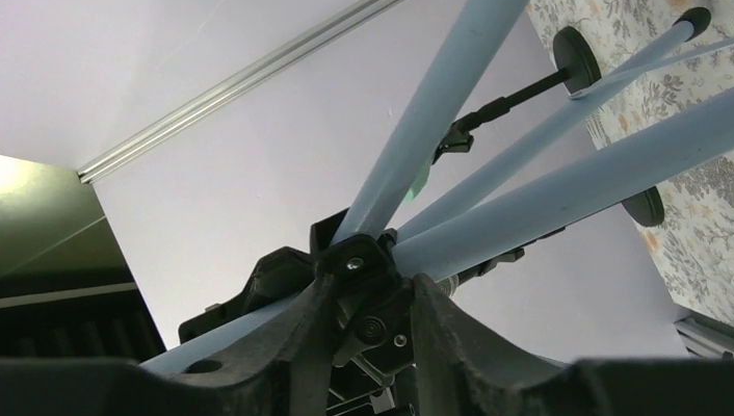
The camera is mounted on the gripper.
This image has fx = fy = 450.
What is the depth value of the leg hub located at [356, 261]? Maybe 5.8 inches.
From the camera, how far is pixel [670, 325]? The depth is 27.6 inches.
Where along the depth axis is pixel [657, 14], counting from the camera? 15.0 inches, roughly.
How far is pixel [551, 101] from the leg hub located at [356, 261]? Straight line: 28.1 inches.
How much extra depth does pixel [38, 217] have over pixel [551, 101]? It's 24.3 inches farther away.
